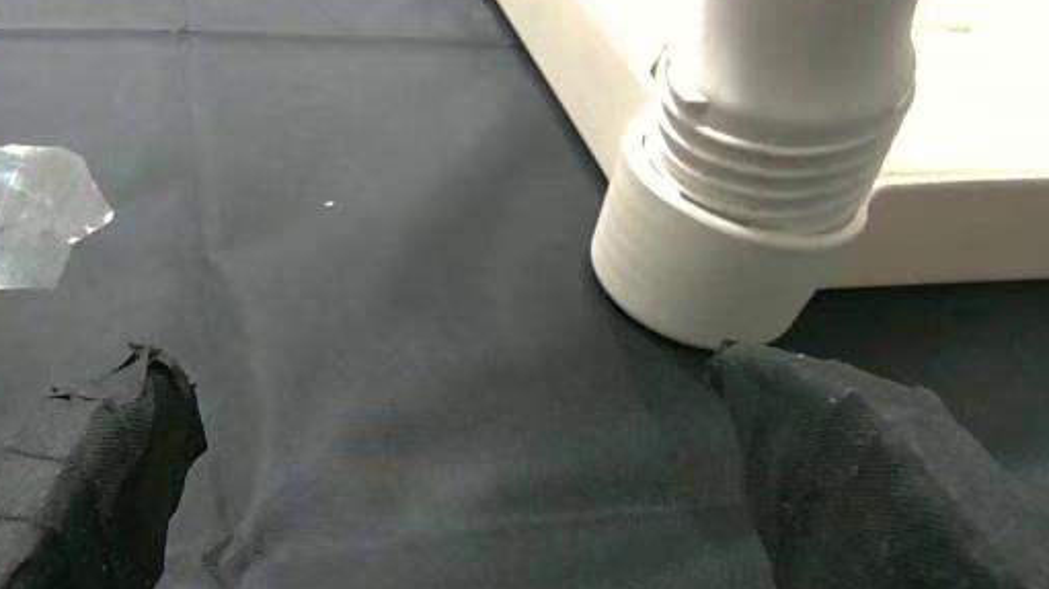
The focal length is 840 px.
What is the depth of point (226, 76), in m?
0.24
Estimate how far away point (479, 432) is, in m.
0.16
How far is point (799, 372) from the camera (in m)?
0.09
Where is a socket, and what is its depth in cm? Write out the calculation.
Position in the image: (750, 216)
Edges: (691, 23), (912, 102)
Apparent size = sqrt((912 - 691)**2 + (102 - 23)**2) = 235 px
Physical size ~ 4.0 cm
Depth = focal length * physical size / apparent size = 840 * 4.0 / 235 = 14.3 cm
